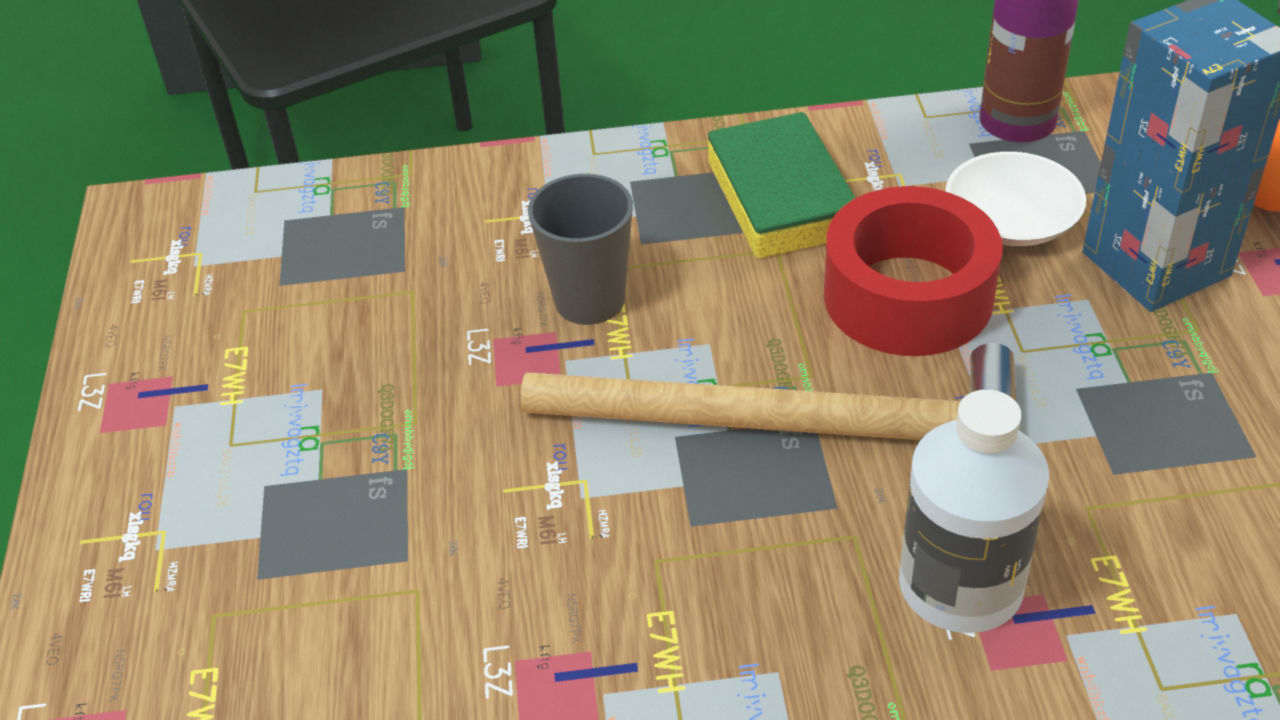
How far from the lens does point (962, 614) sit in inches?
31.76

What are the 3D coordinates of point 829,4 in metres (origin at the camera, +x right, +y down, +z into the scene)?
(0.346, -0.649, 2.792)

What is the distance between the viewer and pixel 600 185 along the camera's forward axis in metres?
0.980

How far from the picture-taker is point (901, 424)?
35.38 inches

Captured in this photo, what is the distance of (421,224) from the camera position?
1078mm

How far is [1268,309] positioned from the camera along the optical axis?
97.7cm

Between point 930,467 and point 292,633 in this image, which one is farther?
point 292,633

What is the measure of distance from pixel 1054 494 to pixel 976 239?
17.8 cm

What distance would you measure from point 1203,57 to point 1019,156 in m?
0.207

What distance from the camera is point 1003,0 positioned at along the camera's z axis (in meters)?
1.047

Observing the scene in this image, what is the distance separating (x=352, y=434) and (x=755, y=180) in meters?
0.326

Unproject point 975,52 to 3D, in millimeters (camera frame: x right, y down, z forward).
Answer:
(585, -536, 2664)

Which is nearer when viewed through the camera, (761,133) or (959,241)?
(959,241)

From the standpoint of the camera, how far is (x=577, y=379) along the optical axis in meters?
0.929

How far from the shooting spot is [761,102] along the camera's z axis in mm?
2593

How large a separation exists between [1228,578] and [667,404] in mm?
329

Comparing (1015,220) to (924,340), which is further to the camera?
(1015,220)

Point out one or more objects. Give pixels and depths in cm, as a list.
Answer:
- hammer (763, 402): 91.0 cm
